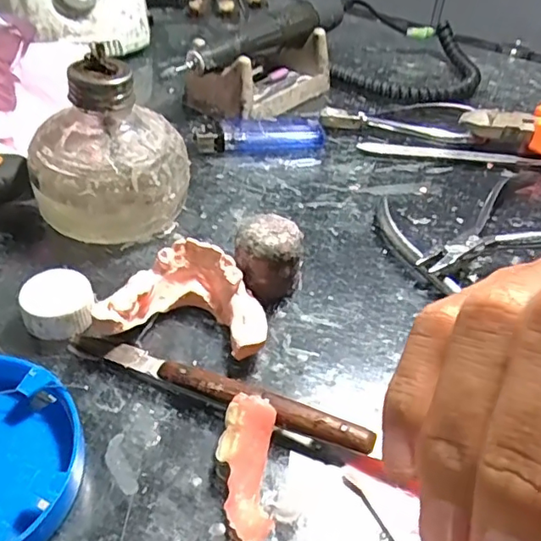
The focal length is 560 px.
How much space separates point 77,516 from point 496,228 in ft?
0.818

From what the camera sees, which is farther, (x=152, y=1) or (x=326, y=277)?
(x=152, y=1)

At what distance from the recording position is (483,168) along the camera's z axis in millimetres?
353

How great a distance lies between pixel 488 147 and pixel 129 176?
24.4cm

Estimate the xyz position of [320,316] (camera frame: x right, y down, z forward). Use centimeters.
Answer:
(2.3, 2.1, 25.2)

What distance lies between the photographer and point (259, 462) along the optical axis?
0.619 ft

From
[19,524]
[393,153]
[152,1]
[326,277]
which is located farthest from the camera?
[152,1]

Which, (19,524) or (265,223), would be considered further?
(265,223)

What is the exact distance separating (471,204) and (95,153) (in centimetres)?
20.8

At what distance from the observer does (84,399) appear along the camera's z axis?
213 millimetres

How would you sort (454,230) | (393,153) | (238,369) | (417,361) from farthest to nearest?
(393,153), (454,230), (238,369), (417,361)

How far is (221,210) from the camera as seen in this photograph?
304 millimetres

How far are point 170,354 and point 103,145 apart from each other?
0.330ft

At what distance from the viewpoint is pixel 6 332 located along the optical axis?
232 mm

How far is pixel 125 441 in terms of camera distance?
199 millimetres

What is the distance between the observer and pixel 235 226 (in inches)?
11.58

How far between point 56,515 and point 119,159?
15.1 centimetres

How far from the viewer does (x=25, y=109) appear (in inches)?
13.74

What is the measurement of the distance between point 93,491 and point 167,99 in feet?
0.980

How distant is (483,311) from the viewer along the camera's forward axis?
10.1 centimetres

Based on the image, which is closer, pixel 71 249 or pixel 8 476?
pixel 8 476

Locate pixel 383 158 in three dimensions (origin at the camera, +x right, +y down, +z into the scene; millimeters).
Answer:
(71, -70, 352)

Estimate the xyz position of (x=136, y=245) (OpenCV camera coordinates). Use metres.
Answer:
(-0.067, -0.012, 0.278)
